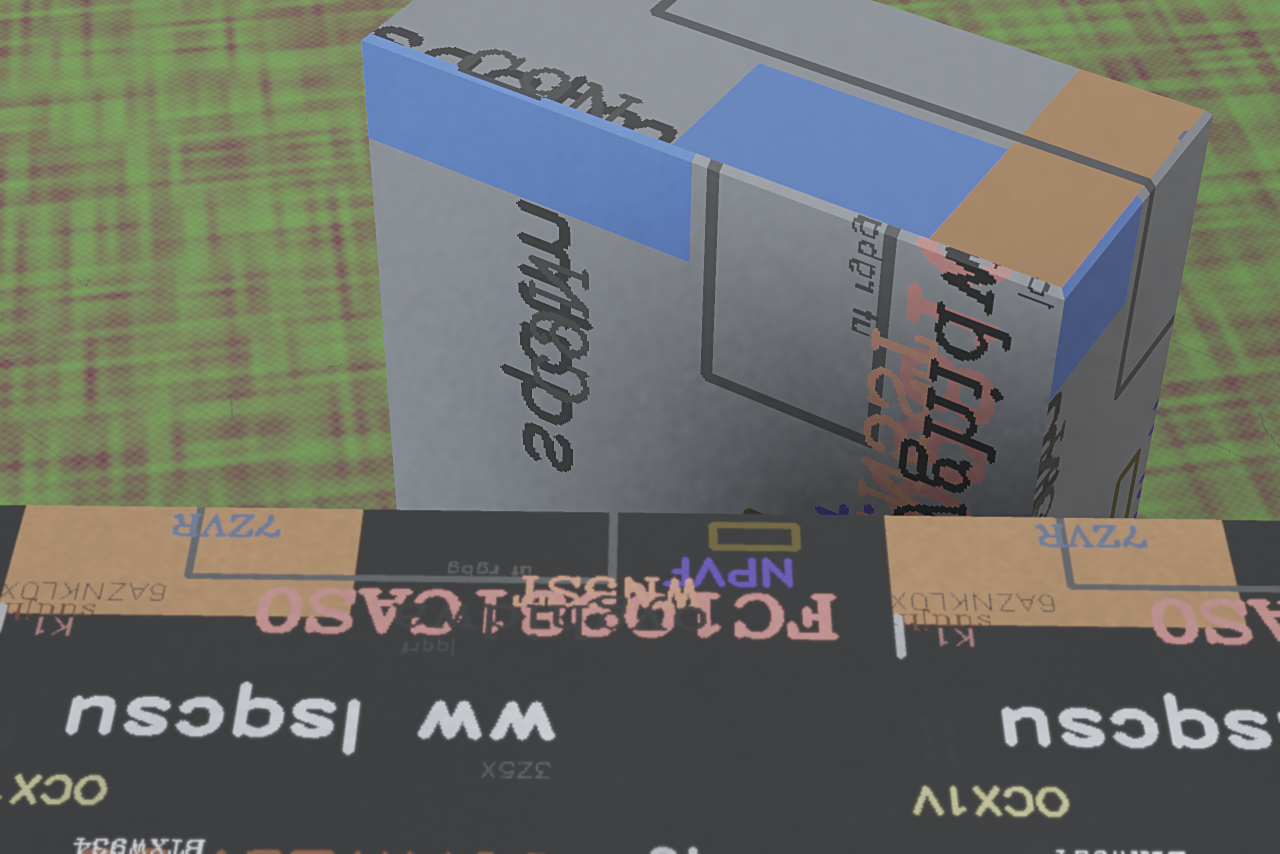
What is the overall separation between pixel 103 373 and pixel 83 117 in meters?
0.10

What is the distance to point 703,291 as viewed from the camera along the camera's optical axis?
0.30 metres

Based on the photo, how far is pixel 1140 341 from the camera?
0.30 metres

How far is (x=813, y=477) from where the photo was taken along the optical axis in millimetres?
307

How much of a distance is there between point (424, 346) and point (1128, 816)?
175 mm

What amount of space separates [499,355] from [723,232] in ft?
0.15

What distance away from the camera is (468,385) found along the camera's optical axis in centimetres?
33.3

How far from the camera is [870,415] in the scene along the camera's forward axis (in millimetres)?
295

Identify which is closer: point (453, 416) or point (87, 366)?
point (453, 416)

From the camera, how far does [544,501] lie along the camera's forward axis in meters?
0.34

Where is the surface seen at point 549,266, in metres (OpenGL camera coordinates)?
(-0.011, 0.020, -0.311)

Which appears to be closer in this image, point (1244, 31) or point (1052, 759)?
point (1052, 759)

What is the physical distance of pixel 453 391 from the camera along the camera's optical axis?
0.34 metres

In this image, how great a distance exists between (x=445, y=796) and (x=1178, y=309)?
0.40 m

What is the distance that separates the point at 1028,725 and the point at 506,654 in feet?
0.12

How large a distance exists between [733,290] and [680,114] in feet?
0.07

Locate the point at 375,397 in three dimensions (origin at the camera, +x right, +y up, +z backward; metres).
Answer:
(-0.055, 0.006, -0.528)

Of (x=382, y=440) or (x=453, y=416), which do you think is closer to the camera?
(x=453, y=416)

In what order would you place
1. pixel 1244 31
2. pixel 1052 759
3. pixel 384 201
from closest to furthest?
1. pixel 1052 759
2. pixel 384 201
3. pixel 1244 31

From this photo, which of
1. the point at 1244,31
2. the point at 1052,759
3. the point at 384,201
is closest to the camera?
the point at 1052,759

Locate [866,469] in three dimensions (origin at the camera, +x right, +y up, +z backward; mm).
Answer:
(27, -5, -301)

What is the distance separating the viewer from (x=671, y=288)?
301 millimetres

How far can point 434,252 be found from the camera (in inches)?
12.64
